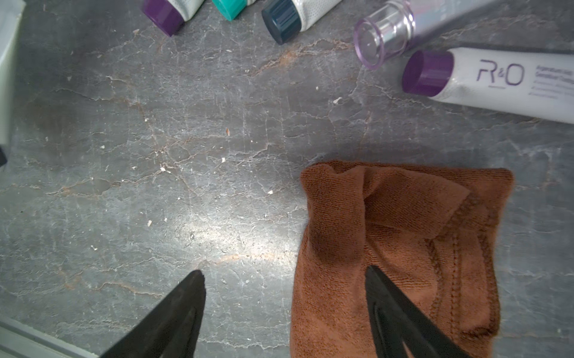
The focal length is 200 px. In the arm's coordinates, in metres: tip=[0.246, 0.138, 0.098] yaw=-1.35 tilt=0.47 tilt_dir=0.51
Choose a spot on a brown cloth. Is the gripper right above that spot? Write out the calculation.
Brown cloth: at (409, 219)
Spot straight below the gripper: (298, 232)
Gap right in the image: about 0.075 m
Gap up in the image: about 0.023 m
Image right, in the arm's axes = (cos(yaw), sin(yaw)) = (cos(-1.35), sin(-1.35)) = (0.219, -0.976)
Image up, in the arm's axes = (-sin(yaw), cos(yaw)) = (0.976, 0.219)
Move = gap right * image right + gap up * image up = 0.075 * (0.219, -0.976) + 0.023 * (0.976, 0.219) = (0.039, -0.068) m
New position = tip + move = (0.246, 0.138) + (0.039, -0.068) = (0.285, 0.070) m
Length of the move = sqrt(0.039^2 + (-0.068)^2) = 0.078 m
Lined up (within 0.02 m)? 0.078 >= 0.02, so no
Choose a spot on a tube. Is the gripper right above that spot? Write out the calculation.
Tube: at (501, 82)
Spot straight below the gripper: (298, 232)
Gap right in the image: about 0.135 m
Gap up in the image: about 0.106 m
Image right, in the arm's axes = (cos(yaw), sin(yaw)) = (cos(-1.35), sin(-1.35)) = (0.219, -0.976)
Image up, in the arm's axes = (-sin(yaw), cos(yaw)) = (0.976, 0.219)
Move = gap right * image right + gap up * image up = 0.135 * (0.219, -0.976) + 0.106 * (0.976, 0.219) = (0.133, -0.109) m
New position = tip + move = (0.246, 0.138) + (0.133, -0.109) = (0.379, 0.029) m
Length of the move = sqrt(0.133^2 + (-0.109)^2) = 0.172 m
Lined up (within 0.02 m)? 0.172 >= 0.02, so no
